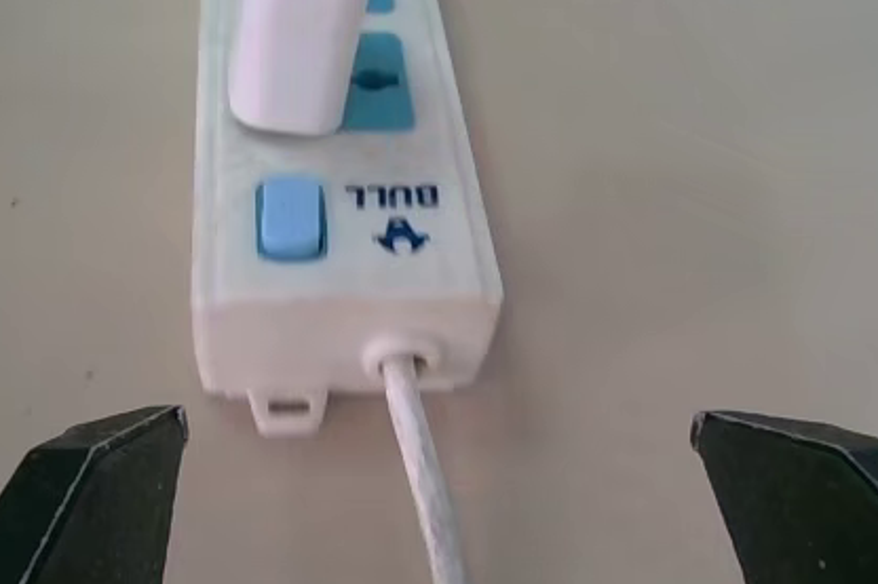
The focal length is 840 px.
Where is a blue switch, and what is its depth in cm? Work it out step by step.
Location: (288, 218)
Opposite edges: (256, 219), (323, 219)
Size in the image = 323 - 256 = 67 px
Real size ~ 1.2 cm
Distance = focal length * real size / size in the image = 840 * 1.2 / 67 = 15.0 cm
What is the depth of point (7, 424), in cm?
16.7
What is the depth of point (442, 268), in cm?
15.5
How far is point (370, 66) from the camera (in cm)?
18.5
